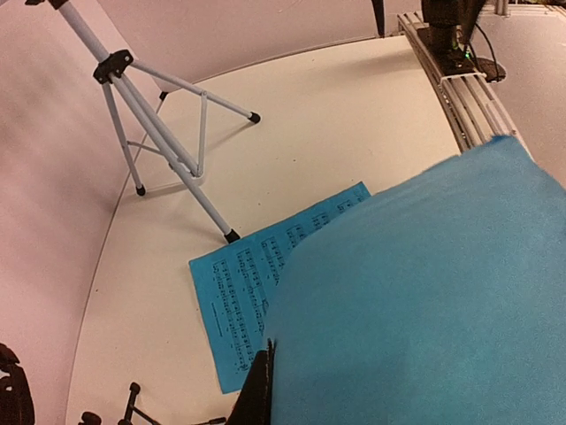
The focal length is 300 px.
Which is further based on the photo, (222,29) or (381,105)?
(222,29)

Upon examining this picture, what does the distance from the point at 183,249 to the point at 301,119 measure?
0.328 m

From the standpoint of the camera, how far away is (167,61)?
2.605 feet

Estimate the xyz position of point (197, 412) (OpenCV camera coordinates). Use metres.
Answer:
(-0.106, 0.281, 0.340)

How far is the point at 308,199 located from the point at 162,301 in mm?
290

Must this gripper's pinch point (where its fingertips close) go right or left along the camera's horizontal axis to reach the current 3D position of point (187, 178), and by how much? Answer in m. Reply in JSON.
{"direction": "left", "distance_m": 0.121}

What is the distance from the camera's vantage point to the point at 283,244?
43.5cm

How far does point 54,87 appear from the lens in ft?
1.654

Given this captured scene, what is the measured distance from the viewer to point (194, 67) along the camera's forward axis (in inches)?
32.13

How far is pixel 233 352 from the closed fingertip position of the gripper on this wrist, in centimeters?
32.0

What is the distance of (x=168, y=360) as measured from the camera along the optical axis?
396mm

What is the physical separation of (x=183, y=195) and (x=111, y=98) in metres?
0.237

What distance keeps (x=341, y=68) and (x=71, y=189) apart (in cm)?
65.3

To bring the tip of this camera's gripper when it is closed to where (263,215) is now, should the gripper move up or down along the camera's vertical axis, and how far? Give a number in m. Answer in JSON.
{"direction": "up", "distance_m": 0.040}

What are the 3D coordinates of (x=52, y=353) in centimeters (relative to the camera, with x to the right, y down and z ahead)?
(-42.8, 28.1, 42.3)

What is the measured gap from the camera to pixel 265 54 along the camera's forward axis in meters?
0.779

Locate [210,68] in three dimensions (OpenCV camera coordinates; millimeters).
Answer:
(-190, -413, 820)

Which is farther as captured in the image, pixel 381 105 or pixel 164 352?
pixel 381 105

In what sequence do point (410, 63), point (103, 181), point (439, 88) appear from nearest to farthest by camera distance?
point (439, 88)
point (410, 63)
point (103, 181)

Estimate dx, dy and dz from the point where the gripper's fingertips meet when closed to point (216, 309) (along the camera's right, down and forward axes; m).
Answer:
(-0.085, 0.095, 0.322)

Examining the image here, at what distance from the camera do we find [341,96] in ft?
1.869

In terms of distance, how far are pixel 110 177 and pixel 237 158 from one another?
34.0 cm

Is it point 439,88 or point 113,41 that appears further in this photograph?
point 113,41

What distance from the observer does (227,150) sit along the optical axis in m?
0.596

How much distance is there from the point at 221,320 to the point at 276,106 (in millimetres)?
440

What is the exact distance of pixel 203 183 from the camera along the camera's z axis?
567mm

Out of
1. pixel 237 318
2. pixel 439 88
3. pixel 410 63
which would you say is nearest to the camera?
pixel 237 318
